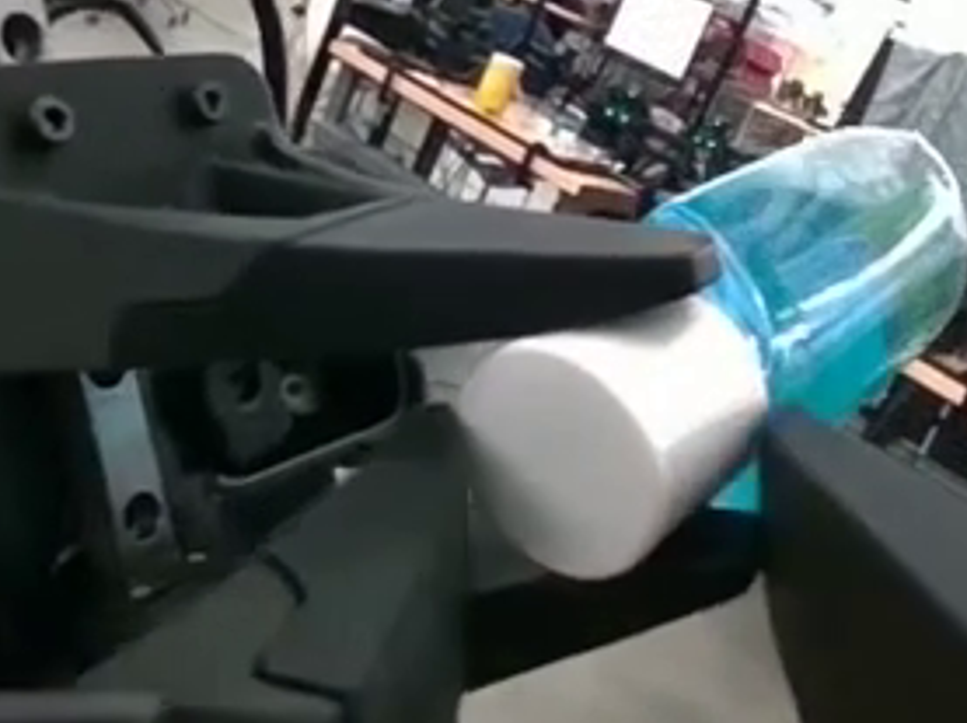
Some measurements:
Question: Determine whether the white cap at (x=612, y=413) is wider than 0.015 metres. (yes/no)
Answer: yes

